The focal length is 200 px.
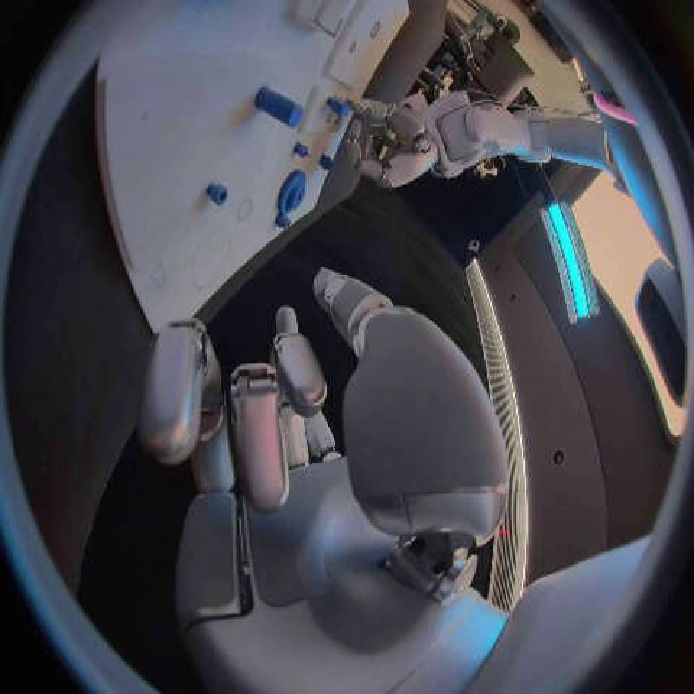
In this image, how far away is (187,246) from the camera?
0.444 ft

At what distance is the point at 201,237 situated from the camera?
0.15 metres

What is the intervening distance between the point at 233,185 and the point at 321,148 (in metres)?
0.20

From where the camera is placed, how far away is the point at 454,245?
95.53 inches

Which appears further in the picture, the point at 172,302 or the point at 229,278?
the point at 229,278

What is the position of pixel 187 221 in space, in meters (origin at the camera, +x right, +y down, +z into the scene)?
(-0.127, -0.082, 0.118)

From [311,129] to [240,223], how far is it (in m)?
0.14

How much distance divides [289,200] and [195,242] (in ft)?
0.55

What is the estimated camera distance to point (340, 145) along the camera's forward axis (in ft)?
1.05

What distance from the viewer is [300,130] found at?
7.35 inches

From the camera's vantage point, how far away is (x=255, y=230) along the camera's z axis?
0.812ft

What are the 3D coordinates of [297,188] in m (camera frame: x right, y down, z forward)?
(-0.069, -0.195, 0.258)

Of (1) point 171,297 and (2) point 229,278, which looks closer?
(1) point 171,297

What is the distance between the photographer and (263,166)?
174 millimetres

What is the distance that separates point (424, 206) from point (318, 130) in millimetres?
2764

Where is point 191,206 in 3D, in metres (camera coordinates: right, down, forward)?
(-0.119, -0.090, 0.112)

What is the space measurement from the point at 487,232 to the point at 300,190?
10.392 feet

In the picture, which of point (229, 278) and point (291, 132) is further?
point (229, 278)

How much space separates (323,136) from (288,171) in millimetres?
83

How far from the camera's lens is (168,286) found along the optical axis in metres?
0.14

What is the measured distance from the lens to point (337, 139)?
289 millimetres
